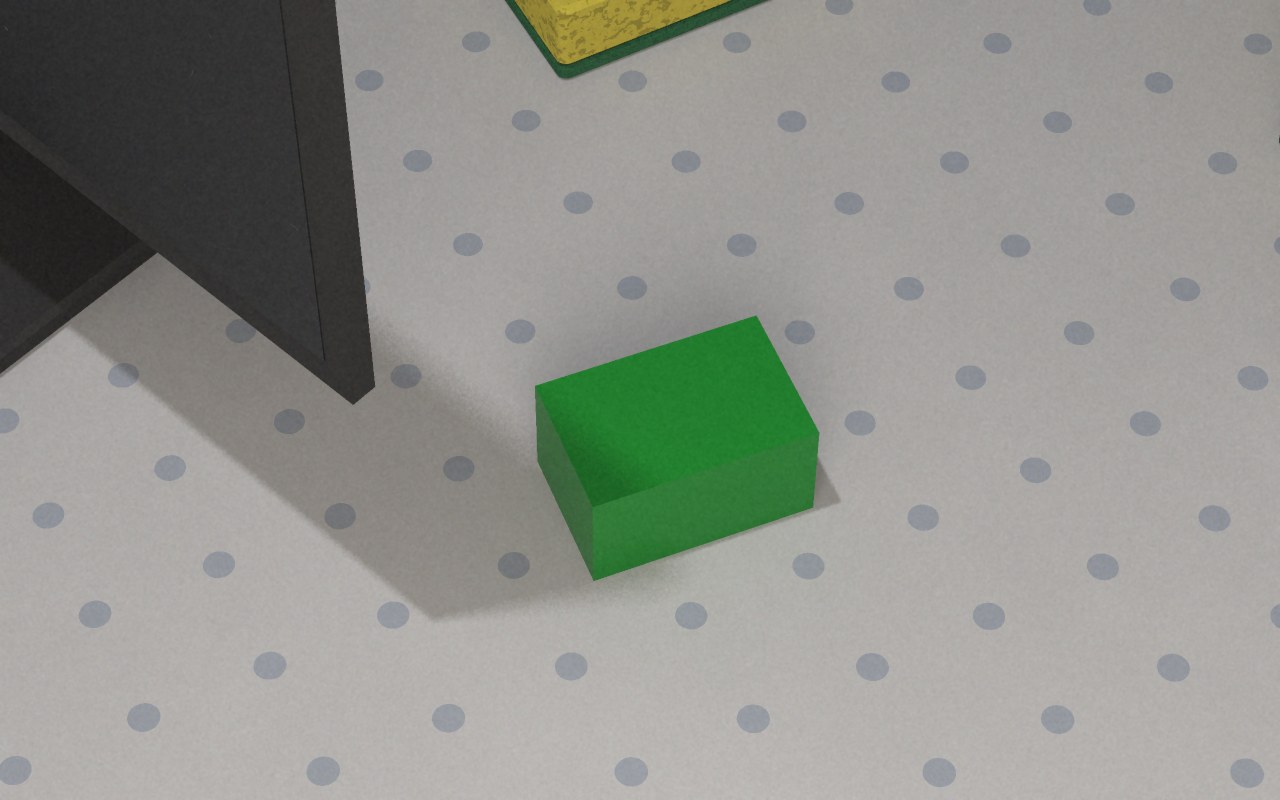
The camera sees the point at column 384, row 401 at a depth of 960 mm.
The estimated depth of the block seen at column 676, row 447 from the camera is 904 mm.
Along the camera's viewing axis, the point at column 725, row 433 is 907 mm out.
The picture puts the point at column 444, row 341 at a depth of 973 mm.
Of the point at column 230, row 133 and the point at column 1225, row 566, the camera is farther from the point at column 1225, row 566.
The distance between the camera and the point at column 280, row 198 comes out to 777 mm.
